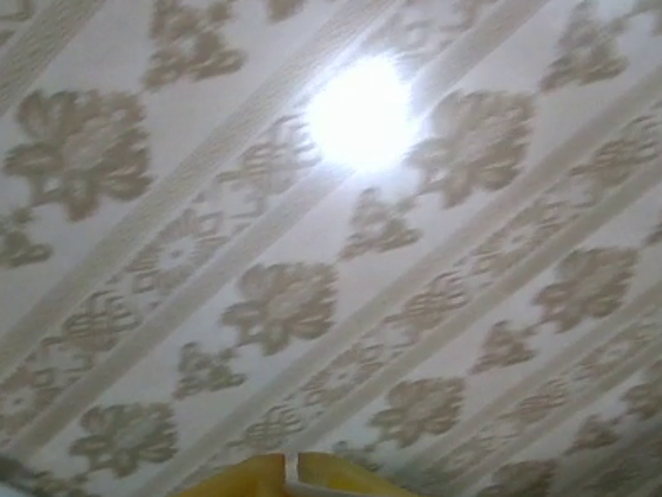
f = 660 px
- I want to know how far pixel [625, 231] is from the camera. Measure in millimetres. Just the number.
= 409
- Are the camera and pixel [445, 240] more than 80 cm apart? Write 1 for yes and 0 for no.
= 0
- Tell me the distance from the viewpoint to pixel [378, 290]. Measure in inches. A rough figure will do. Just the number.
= 15
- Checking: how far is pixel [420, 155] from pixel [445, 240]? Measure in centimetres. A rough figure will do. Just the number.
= 6
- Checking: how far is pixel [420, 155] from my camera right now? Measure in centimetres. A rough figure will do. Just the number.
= 34
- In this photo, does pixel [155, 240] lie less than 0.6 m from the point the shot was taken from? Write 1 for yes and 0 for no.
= 1
